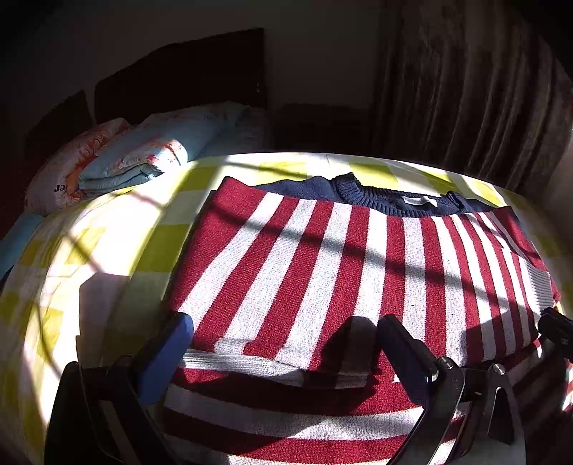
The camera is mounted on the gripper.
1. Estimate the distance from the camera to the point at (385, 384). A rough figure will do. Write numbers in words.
ninety-one millimetres
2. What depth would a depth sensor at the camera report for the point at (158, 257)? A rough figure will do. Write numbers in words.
one hundred sixty millimetres
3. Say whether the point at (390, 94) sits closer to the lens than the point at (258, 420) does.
no
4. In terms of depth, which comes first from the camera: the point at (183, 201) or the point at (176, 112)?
the point at (183, 201)
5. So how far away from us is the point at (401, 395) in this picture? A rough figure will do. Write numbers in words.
eighty-five millimetres
